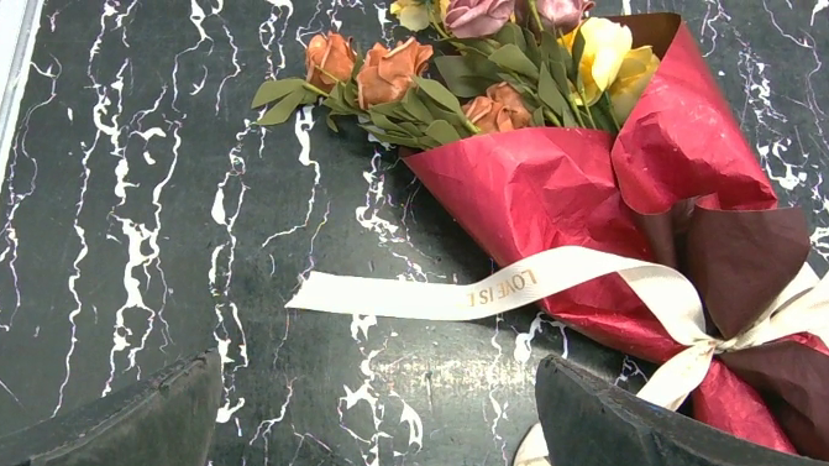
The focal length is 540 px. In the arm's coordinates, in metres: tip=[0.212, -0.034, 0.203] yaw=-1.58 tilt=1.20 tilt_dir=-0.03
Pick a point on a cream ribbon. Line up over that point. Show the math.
Cream ribbon: pixel (824, 305)
Going straight down, the gripper lands at: (357, 428)
Error right in the picture ≈ 0.258 m
Error up in the picture ≈ 0.061 m
Picture right, in the arm's axes = (cos(yaw), sin(yaw)) = (cos(-1.58), sin(-1.58)) = (-0.009, -1.000)
Picture up, in the arm's axes = (-sin(yaw), cos(yaw)) = (1.000, -0.009)
Move = error right * picture right + error up * picture up = 0.258 * (-0.009, -1.000) + 0.061 * (1.000, -0.009) = (0.059, -0.259) m
Target = tip + move = (0.212, -0.034) + (0.059, -0.259) = (0.271, -0.293) m
Distance to move = sqrt(0.059^2 + (-0.259)^2) = 0.266 m
Already lined up (within 0.02 m)? 0.266 >= 0.02, so no
